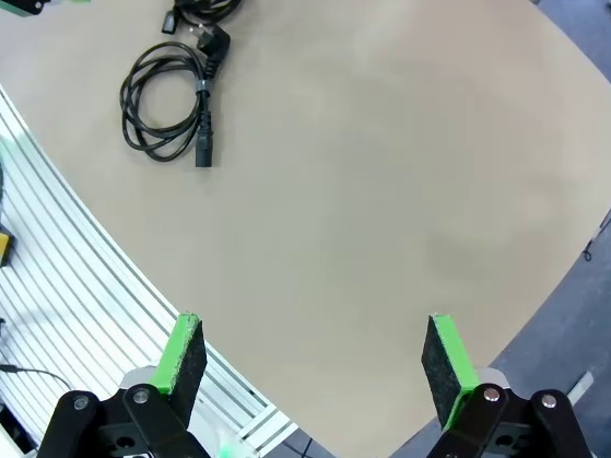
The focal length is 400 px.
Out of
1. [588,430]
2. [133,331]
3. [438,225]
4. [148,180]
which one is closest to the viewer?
[438,225]

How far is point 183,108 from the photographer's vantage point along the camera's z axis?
443 mm

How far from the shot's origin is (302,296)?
0.430m

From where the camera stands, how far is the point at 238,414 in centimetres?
58.4

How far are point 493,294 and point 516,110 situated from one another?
216 millimetres

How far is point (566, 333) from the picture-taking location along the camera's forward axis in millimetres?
1237

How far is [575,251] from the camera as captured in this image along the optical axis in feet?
1.321

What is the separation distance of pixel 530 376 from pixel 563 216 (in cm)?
114.8

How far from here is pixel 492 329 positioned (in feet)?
1.352

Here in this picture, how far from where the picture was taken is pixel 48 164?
61.9 cm

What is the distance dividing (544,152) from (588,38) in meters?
1.408

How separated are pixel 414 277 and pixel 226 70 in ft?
1.050

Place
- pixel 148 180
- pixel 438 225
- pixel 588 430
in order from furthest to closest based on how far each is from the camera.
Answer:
pixel 588 430 → pixel 148 180 → pixel 438 225

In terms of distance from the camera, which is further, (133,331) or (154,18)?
(133,331)

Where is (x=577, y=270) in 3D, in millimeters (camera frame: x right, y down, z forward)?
(1017, 156, 1236)

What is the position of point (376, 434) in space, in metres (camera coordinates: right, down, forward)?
(0.084, 0.243, 0.422)

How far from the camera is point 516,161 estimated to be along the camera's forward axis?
410 millimetres

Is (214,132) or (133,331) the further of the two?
(133,331)

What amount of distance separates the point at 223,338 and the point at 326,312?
121mm

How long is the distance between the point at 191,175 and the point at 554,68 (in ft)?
1.538

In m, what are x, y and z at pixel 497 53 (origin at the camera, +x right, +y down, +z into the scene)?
(0.234, -0.213, 0.410)

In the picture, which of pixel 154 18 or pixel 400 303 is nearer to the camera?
pixel 400 303

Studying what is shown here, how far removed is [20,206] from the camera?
0.627 m
